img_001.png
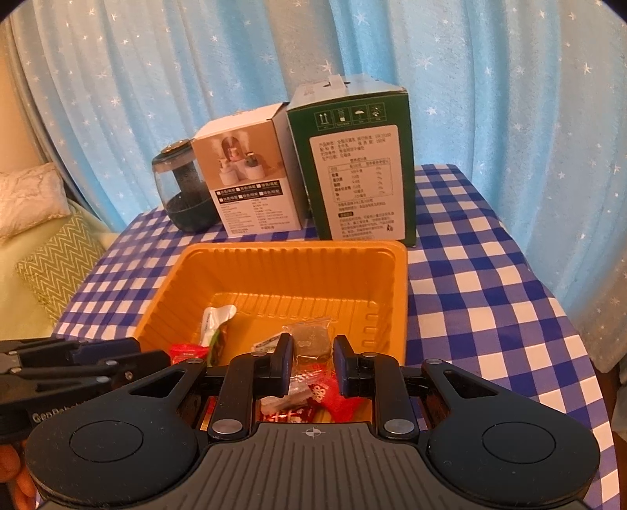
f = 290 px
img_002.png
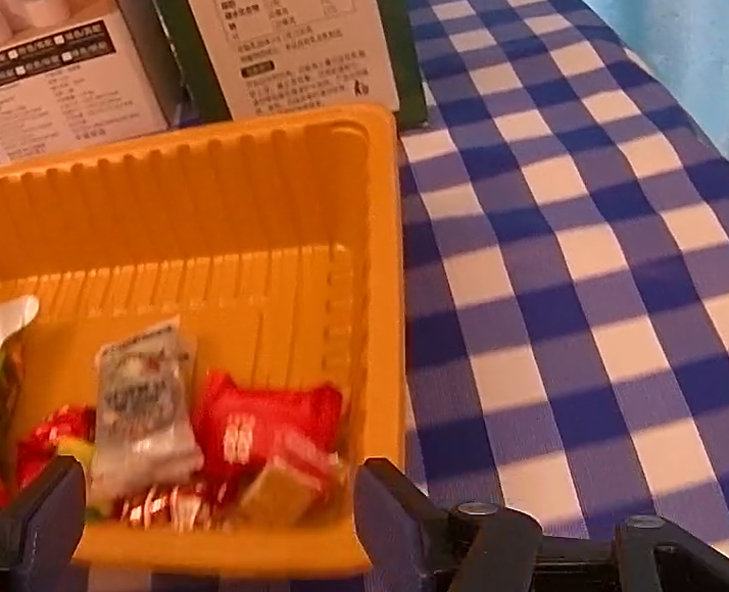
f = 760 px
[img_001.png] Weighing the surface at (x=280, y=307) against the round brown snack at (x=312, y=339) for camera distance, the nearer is the round brown snack at (x=312, y=339).
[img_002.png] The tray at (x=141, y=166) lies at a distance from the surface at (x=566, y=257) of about 21.0 cm.
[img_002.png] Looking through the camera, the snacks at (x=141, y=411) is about 29.9 cm away.
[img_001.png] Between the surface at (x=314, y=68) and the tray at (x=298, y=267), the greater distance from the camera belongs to the surface at (x=314, y=68).
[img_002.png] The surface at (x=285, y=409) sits 29.3 cm from the camera.
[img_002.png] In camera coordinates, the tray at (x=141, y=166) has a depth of 35.9 cm.
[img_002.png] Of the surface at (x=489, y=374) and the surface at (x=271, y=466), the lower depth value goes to the surface at (x=271, y=466).
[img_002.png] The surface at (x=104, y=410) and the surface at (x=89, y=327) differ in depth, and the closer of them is the surface at (x=104, y=410).
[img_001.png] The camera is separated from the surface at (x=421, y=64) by 42.0 cm.
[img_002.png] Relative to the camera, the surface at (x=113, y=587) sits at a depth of 27.9 cm.
